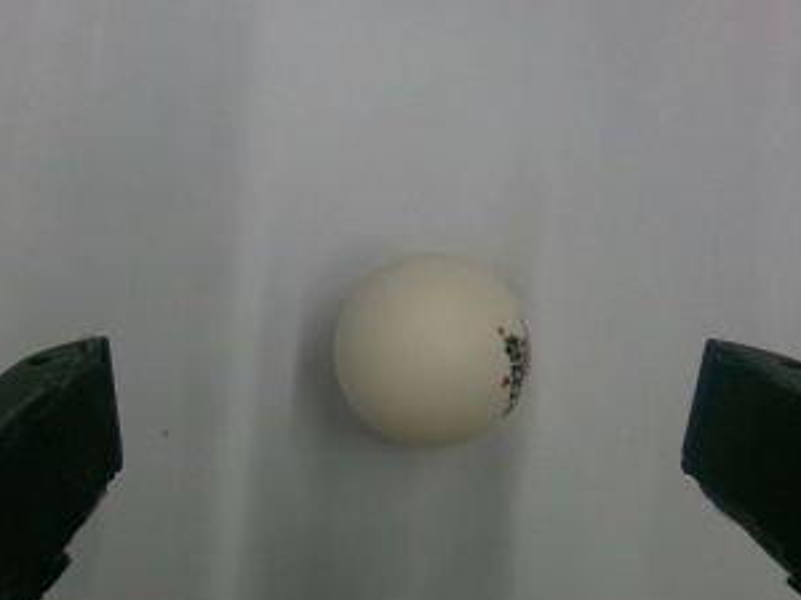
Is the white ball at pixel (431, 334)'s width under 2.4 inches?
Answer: yes
